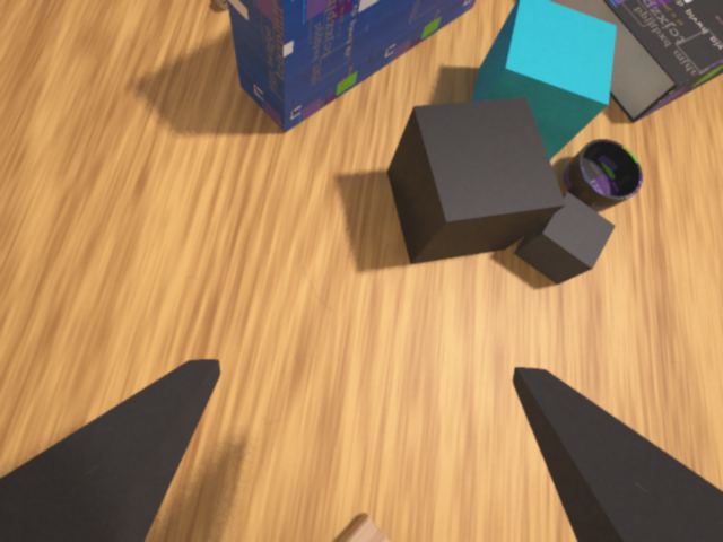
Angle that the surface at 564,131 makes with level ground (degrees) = 90°
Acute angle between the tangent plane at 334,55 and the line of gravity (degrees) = 0°
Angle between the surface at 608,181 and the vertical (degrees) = 90°
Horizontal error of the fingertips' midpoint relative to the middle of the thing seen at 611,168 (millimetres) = 199 mm
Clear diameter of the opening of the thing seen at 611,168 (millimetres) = 35 mm
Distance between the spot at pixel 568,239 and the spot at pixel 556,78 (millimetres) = 79 mm
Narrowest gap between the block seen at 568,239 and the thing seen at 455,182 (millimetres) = 5 mm
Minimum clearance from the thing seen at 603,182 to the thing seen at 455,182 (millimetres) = 49 mm
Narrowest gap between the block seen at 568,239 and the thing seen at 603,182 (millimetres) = 22 mm
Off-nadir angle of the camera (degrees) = 20°
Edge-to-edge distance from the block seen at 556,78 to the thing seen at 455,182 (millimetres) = 15 mm
